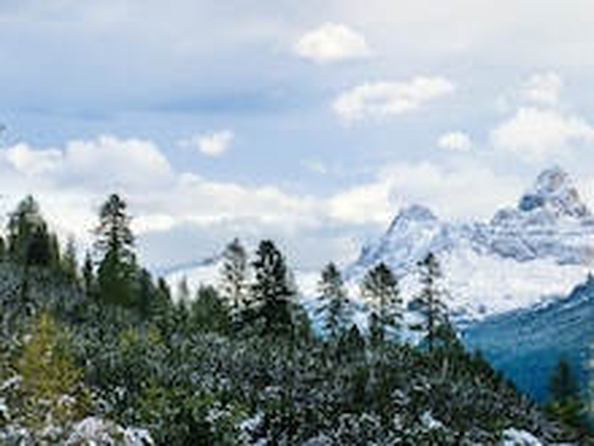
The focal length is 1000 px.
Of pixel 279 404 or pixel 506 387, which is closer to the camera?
pixel 279 404

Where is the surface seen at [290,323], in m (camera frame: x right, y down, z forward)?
(-0.31, 7.46, 76.20)

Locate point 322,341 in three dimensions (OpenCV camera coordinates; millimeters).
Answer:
(2024, 8713, 74441)

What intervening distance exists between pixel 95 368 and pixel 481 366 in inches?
1338

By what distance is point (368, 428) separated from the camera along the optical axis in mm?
43231

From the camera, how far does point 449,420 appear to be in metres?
51.0

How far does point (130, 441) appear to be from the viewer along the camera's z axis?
28353mm

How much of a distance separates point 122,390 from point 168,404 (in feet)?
7.54

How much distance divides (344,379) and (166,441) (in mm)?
20421

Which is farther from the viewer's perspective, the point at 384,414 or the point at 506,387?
the point at 506,387

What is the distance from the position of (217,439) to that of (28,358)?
12706mm

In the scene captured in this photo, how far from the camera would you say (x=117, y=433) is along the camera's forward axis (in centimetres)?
2754

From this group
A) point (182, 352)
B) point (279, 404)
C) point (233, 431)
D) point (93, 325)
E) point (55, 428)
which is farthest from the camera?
point (93, 325)

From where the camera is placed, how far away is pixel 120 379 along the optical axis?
49573 mm

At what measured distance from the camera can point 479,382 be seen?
2628 inches

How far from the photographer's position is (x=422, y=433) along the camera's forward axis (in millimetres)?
41373

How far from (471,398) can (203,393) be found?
66.6 feet

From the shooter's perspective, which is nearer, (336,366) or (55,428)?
(55,428)

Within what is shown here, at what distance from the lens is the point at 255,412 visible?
48563 mm

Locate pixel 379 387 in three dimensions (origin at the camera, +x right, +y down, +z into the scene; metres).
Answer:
(4.58, 9.08, 55.37)

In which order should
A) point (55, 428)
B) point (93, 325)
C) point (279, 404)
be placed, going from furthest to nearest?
point (93, 325) > point (279, 404) > point (55, 428)

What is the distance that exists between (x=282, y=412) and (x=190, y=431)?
27.3 ft

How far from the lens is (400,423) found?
4227 centimetres
